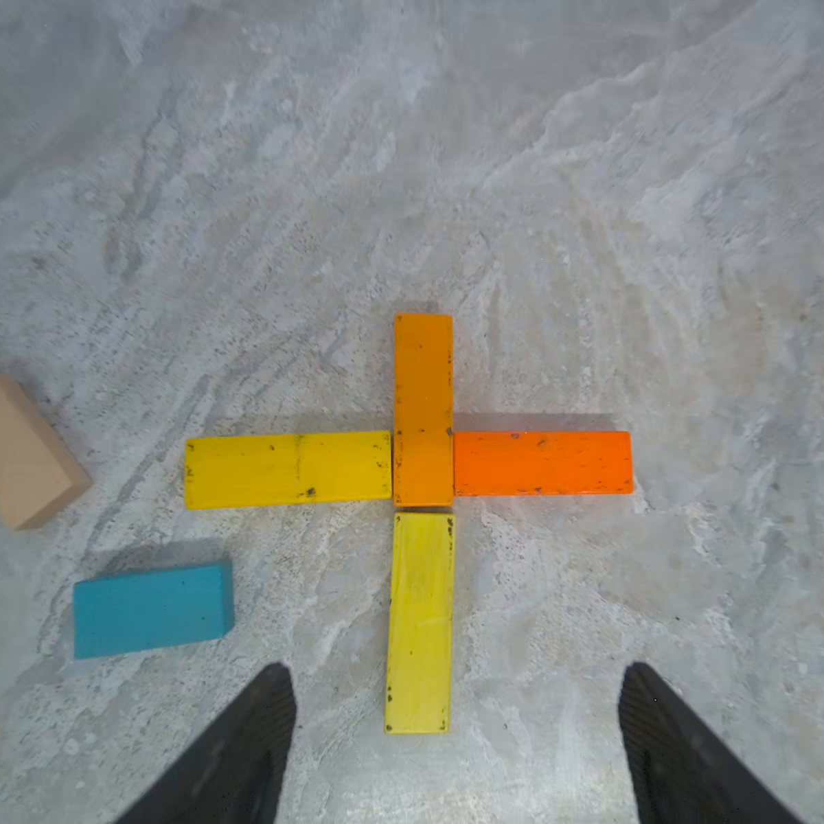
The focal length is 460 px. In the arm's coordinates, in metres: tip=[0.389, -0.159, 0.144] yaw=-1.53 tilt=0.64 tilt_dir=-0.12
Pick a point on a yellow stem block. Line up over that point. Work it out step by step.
Yellow stem block: pixel (418, 620)
Where the gripper would land: (431, 580)
Error right in the picture ≈ -0.006 m
Error up in the picture ≈ -0.016 m
Picture right, in the arm's axes = (cos(yaw), sin(yaw)) = (cos(-1.53), sin(-1.53)) = (0.041, -0.999)
Picture up, in the arm's axes = (-sin(yaw), cos(yaw)) = (0.999, 0.041)
Move = error right × picture right + error up × picture up = -0.006 × (0.041, -0.999) + (-0.016) × (0.999, 0.041) = (-0.016, 0.005) m
Goal = tip + move = (0.389, -0.159) + (-0.016, 0.005) = (0.373, -0.154) m
Distance to move = √((-0.016)² + 0.005²) = 0.017 m
Already lined up (within 0.02 m)? 0.017 < 0.02, so yes
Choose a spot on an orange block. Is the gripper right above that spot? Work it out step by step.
Orange block: pixel (544, 463)
Where the gripper would land: (431, 580)
Error right in the picture ≈ 0.053 m
Error up in the picture ≈ 0.049 m
Picture right, in the arm's axes = (cos(yaw), sin(yaw)) = (cos(-1.53), sin(-1.53)) = (0.041, -0.999)
Picture up, in the arm's axes = (-sin(yaw), cos(yaw)) = (0.999, 0.041)
Move = error right × picture right + error up × picture up = 0.053 × (0.041, -0.999) + 0.049 × (0.999, 0.041) = (0.051, -0.051) m
Goal = tip + move = (0.389, -0.159) + (0.051, -0.051) = (0.440, -0.210) m
Distance to move = √(0.051² + (-0.051)²) = 0.072 m
Lined up (within 0.02 m)? 0.072 ≥ 0.02, so no
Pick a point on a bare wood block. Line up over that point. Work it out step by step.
Bare wood block: pixel (9, 450)
Where the gripper would land: (431, 580)
Error right in the picture ≈ -0.178 m
Error up in the picture ≈ 0.054 m
Picture right, in the arm's axes = (cos(yaw), sin(yaw)) = (cos(-1.53), sin(-1.53)) = (0.041, -0.999)
Picture up, in the arm's axes = (-sin(yaw), cos(yaw)) = (0.999, 0.041)
Move = error right × picture right + error up × picture up = -0.178 × (0.041, -0.999) + 0.054 × (0.999, 0.041) = (0.047, 0.180) m
Goal = tip + move = (0.389, -0.159) + (0.047, 0.180) = (0.436, 0.021) m
Distance to move = √(0.047² + 0.180²) = 0.186 m
Already lined up (within 0.02 m)? 0.186 ≥ 0.02, so no
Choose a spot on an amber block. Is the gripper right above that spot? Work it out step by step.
Amber block: pixel (422, 409)
Where the gripper would land: (431, 580)
Error right in the picture ≈ -0.005 m
Error up in the picture ≈ 0.072 m
Picture right, in the arm's axes = (cos(yaw), sin(yaw)) = (cos(-1.53), sin(-1.53)) = (0.041, -0.999)
Picture up, in the arm's axes = (-sin(yaw), cos(yaw)) = (0.999, 0.041)
Move = error right × picture right + error up × picture up = -0.005 × (0.041, -0.999) + 0.072 × (0.999, 0.041) = (0.072, 0.008) m
Goal = tip + move = (0.389, -0.159) + (0.072, 0.008) = (0.461, -0.151) m
Distance to move = √(0.072² + 0.008²) = 0.072 m
Lined up (within 0.02 m)? 0.072 ≥ 0.02, so no
